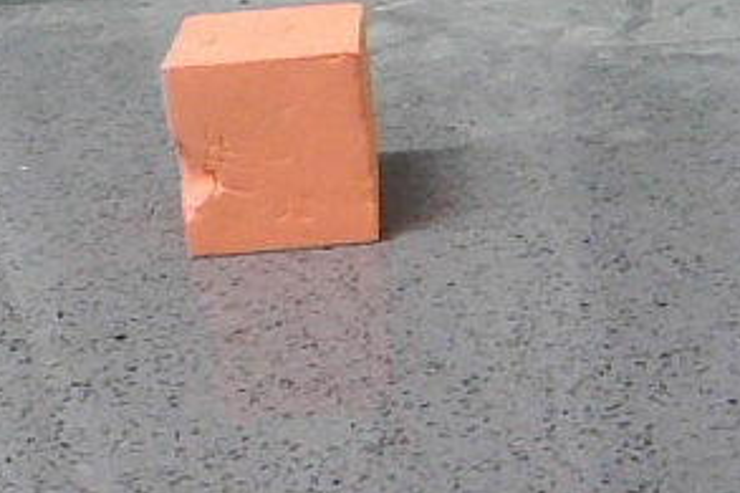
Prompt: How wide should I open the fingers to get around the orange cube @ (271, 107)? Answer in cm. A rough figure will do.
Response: 6 centimetres

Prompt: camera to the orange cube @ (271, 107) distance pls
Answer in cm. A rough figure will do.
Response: 37 centimetres

